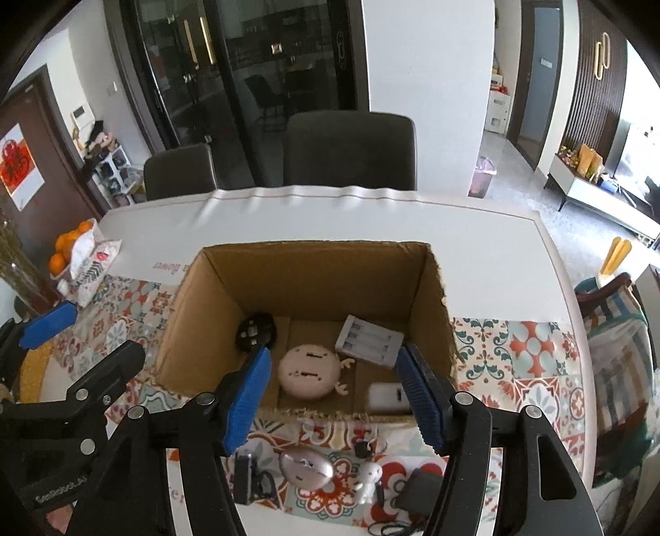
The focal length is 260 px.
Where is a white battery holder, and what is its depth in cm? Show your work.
Location: (368, 338)
Endpoints: (363, 360), (375, 324)
Size in the image = sqrt((375 - 363)^2 + (360 - 324)^2) = 38 px
True size: about 4.6 cm
Distance from the camera = focal length * true size / size in the image = 260 * 4.6 / 38 = 31.5 cm
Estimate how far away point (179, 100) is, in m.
1.17
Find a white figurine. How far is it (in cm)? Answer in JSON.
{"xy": [368, 478], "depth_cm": 21.0}
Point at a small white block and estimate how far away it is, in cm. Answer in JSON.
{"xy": [385, 398], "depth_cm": 23.1}
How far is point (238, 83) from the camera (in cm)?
105.8
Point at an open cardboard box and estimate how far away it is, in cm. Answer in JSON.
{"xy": [231, 280], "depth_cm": 28.1}
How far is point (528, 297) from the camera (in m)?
0.33
